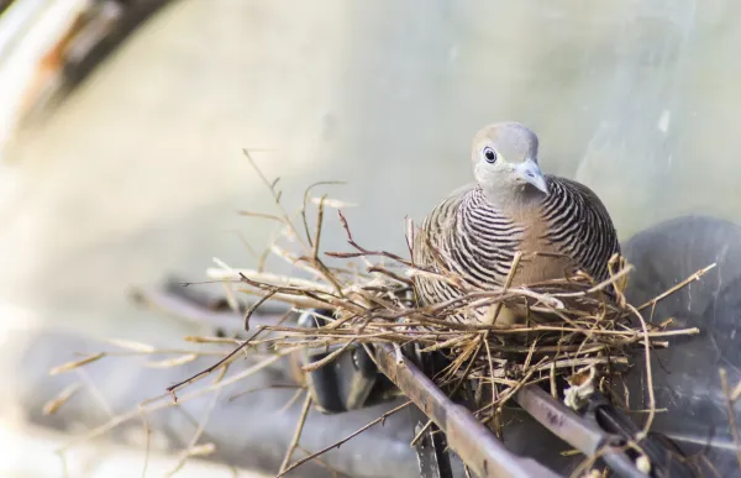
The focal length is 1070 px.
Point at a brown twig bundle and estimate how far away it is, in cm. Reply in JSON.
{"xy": [472, 351], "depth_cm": 40.2}
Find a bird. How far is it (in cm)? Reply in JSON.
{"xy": [509, 227], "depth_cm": 41.8}
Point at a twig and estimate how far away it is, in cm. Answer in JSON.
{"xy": [678, 287], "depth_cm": 37.3}
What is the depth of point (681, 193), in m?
0.459
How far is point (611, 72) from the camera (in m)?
0.513
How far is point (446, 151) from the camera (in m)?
0.615
